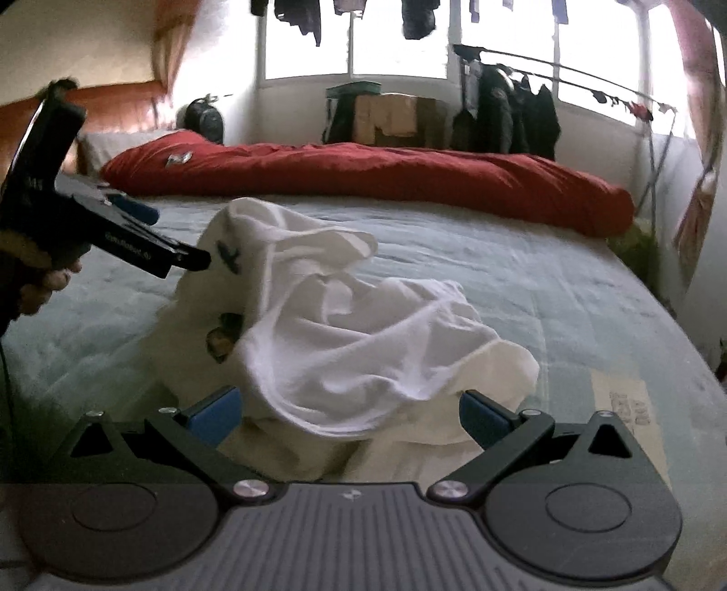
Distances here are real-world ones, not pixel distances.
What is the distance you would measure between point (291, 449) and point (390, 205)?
65.6cm

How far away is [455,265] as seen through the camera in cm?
45.8

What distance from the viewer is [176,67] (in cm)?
130.6

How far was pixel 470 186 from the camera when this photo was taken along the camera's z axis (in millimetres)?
719

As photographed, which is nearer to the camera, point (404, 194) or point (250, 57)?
point (404, 194)

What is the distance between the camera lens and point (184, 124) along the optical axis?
1.64m

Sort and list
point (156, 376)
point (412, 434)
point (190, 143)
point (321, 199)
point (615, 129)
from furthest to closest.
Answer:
point (615, 129) → point (190, 143) → point (321, 199) → point (156, 376) → point (412, 434)

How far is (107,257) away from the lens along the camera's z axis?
19.24 inches

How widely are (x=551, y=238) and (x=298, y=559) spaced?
73.8 cm

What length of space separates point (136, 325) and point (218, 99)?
221.1 cm

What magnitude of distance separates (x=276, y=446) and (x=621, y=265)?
729 mm

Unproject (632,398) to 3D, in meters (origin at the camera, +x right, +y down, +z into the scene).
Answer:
(0.270, 0.083, 0.234)

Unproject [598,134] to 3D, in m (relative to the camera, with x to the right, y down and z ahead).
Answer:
(1.794, -1.287, 1.726)

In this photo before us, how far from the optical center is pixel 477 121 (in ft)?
4.48

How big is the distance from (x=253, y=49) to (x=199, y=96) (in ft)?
2.67

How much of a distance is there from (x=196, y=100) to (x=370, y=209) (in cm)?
176.0

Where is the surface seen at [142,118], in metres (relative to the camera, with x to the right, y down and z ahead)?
(-1.056, -0.975, 1.268)

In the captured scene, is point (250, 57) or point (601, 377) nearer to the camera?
point (601, 377)

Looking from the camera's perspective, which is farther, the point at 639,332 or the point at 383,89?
the point at 383,89

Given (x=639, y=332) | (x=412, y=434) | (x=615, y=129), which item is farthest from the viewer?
(x=615, y=129)

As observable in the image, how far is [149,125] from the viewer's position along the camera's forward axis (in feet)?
4.35

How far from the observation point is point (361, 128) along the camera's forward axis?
1735 mm

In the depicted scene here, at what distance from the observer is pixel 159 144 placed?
1.08 m
